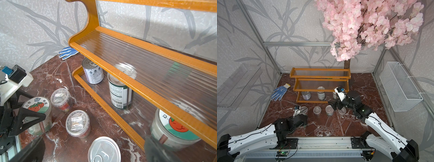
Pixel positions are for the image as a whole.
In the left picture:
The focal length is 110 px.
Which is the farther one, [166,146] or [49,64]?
[49,64]

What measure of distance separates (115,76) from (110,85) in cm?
3.9

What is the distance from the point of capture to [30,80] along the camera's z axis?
24.9cm

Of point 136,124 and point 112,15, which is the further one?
point 112,15

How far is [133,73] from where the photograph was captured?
0.267 meters

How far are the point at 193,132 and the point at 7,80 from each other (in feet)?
1.222

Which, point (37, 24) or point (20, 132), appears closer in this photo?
point (20, 132)

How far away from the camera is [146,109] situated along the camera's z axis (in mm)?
366

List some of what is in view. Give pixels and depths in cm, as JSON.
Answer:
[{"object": "pull-tab tin", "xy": [103, 153], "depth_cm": 24.9}]

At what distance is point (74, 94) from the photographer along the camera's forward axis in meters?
0.435

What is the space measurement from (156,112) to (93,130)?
0.195 m

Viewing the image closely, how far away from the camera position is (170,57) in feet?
0.908

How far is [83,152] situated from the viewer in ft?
0.995

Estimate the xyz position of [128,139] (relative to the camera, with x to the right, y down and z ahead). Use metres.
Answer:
(0.056, 0.159, 0.317)

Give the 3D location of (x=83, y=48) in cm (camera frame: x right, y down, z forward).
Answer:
(-8.7, -10.4, 35.1)

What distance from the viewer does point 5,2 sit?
43.3cm

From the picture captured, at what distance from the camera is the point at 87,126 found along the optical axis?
287mm

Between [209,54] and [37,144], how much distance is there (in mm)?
635
